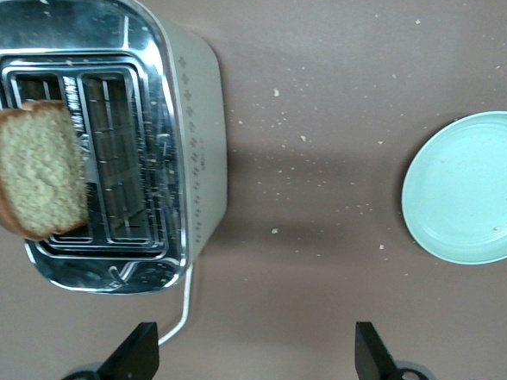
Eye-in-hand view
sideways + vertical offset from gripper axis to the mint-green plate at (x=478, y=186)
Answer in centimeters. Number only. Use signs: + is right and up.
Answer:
(+26.8, +6.0)
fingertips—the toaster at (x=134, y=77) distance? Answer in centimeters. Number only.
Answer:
19.7
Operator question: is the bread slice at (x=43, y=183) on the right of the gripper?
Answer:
No
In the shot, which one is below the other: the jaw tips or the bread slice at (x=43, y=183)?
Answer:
The jaw tips
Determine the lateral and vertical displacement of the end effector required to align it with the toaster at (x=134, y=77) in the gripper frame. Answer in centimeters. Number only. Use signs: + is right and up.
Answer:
(-9.5, +14.6)
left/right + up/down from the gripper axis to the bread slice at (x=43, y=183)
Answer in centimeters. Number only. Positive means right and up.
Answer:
(-17.3, +6.8)
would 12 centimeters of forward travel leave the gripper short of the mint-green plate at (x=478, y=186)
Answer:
Yes
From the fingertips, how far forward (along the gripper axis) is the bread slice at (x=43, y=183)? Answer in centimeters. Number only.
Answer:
9.9
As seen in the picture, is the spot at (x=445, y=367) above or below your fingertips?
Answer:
Below
